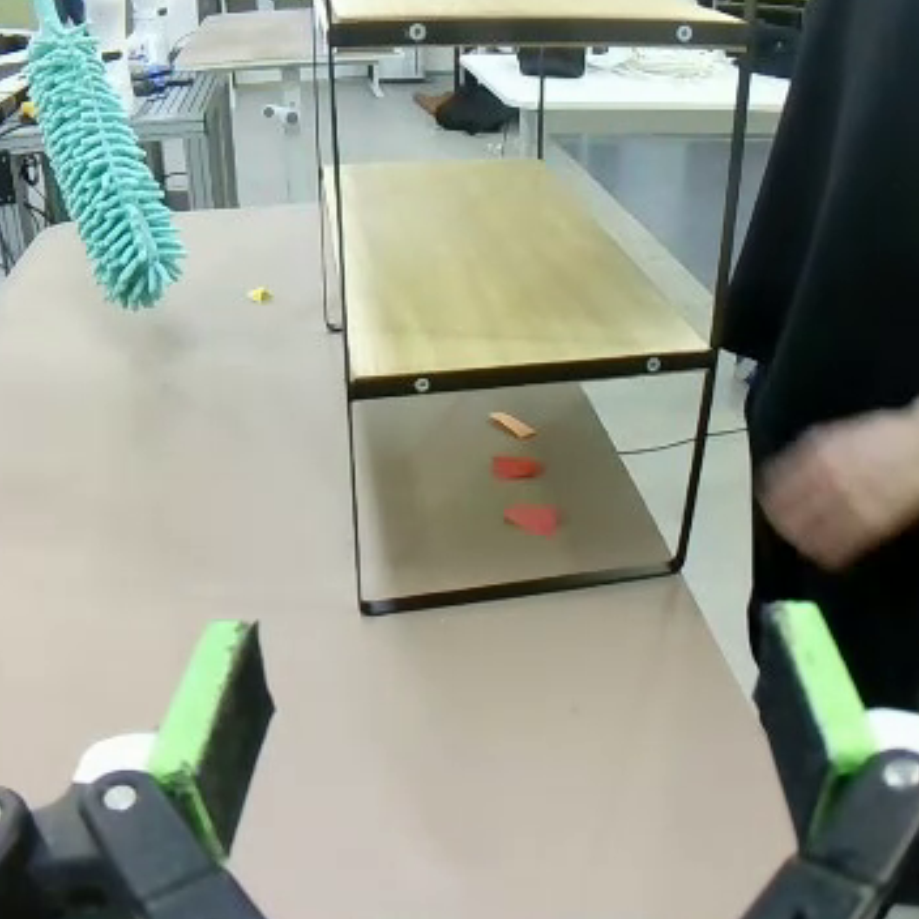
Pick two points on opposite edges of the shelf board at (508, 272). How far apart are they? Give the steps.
Actual span: about 18.8 cm
Opposite edges: (347, 282), (636, 265)
Span in pixels = sqrt((636 - 347)^2 + (282 - 265)^2) = 289 px
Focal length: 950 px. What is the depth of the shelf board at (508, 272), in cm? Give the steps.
Distance = focal length * actual span / span in pixels = 950 * 18.8 / 289 = 61.8 cm
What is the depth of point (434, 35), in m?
0.402
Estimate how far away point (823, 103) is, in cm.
64.6
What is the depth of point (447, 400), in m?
0.769
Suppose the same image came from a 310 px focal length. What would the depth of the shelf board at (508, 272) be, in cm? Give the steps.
Distance = focal length * actual span / span in pixels = 310 * 18.8 / 289 = 20.2 cm
